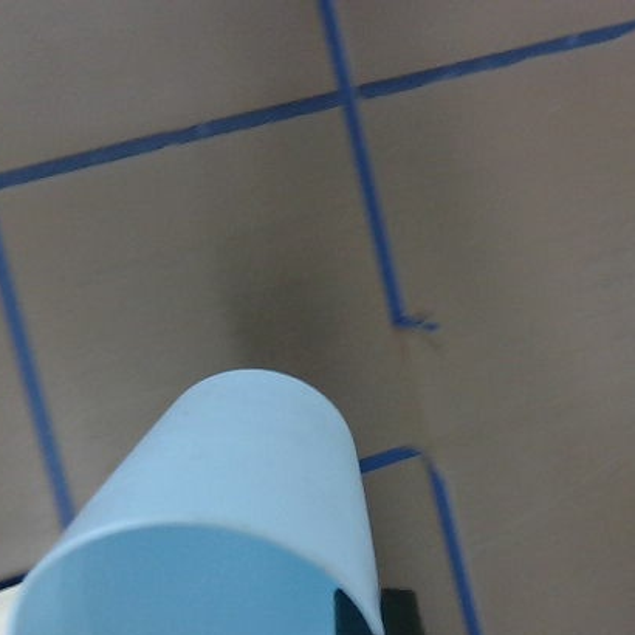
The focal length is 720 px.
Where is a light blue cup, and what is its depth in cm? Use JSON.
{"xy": [189, 584], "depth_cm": 19.5}
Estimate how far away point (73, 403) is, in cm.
46.6
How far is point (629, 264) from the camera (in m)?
0.54
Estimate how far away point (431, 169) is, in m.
0.51
